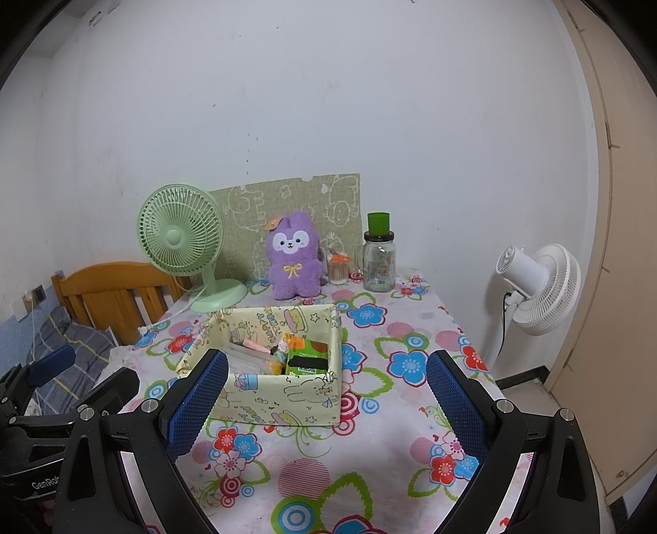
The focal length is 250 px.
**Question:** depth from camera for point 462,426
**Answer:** It's about 7.2 cm away.

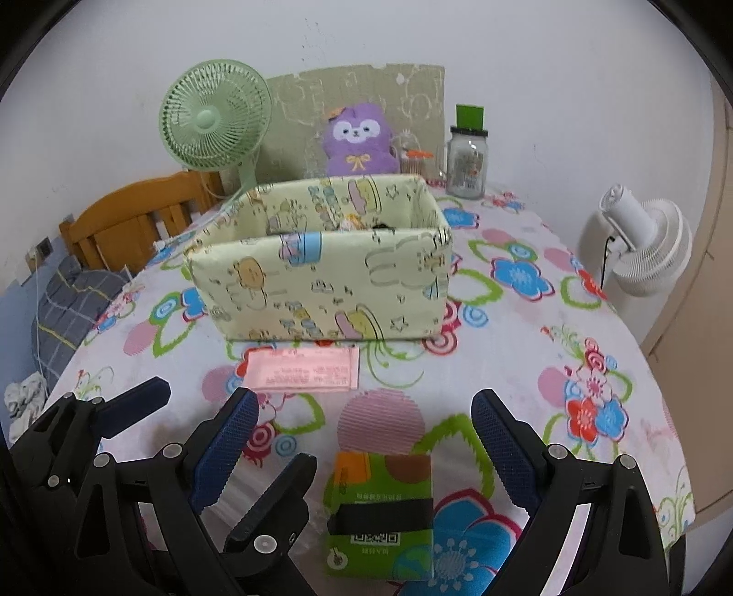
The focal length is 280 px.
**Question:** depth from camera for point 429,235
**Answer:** It's about 16.4 cm away.

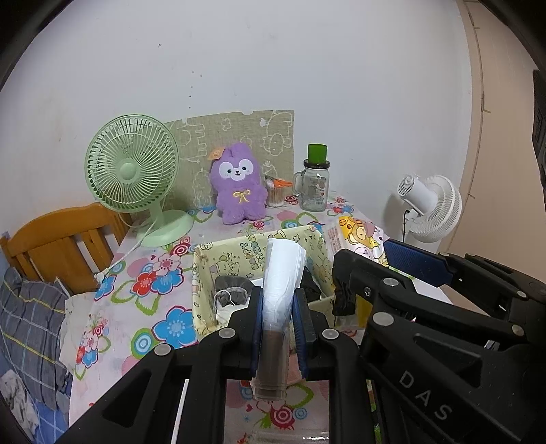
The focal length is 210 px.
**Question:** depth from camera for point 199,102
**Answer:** It's about 46.3 cm away.

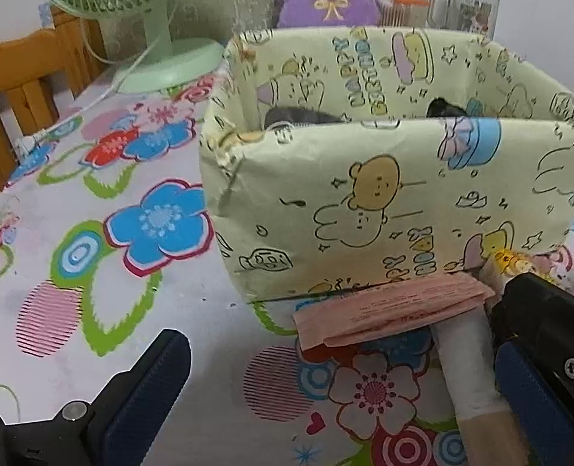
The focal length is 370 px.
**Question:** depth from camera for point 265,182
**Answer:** It's about 12.5 cm away.

